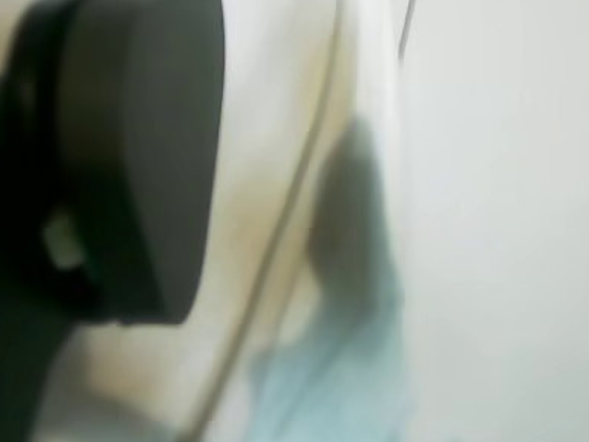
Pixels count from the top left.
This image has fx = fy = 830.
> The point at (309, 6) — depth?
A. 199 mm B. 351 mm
A. 199 mm
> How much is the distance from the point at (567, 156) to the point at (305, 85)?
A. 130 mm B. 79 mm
B. 79 mm
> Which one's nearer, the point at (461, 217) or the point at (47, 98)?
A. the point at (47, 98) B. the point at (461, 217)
A. the point at (47, 98)
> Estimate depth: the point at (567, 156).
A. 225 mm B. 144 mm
A. 225 mm
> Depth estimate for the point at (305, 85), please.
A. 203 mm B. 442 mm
A. 203 mm
